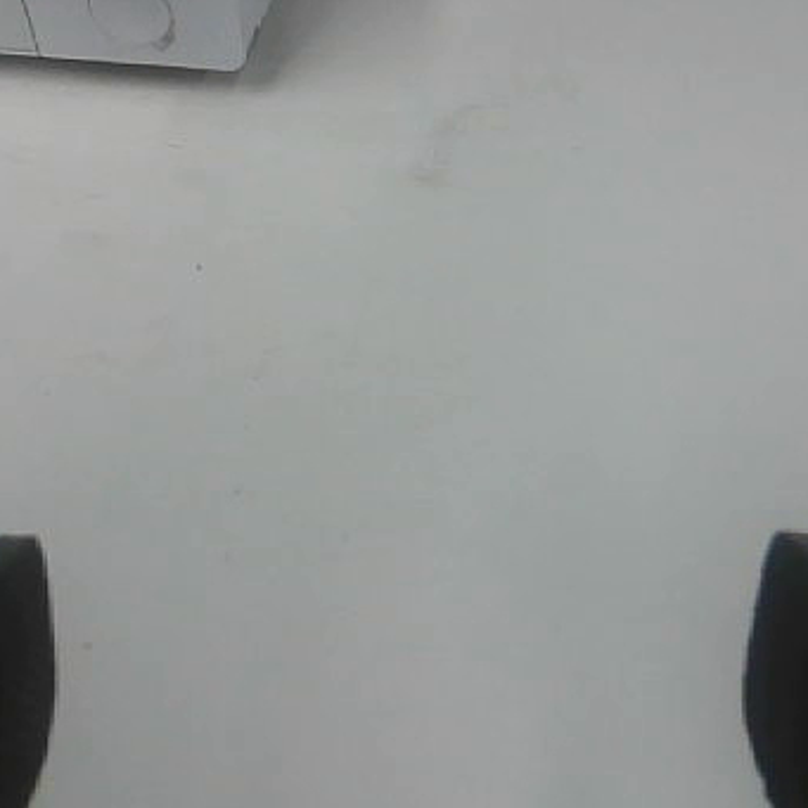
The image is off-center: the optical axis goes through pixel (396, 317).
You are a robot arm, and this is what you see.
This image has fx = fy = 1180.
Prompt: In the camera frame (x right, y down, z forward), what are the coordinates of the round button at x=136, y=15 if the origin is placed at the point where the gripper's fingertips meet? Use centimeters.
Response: (-11.0, -15.6, 38.1)

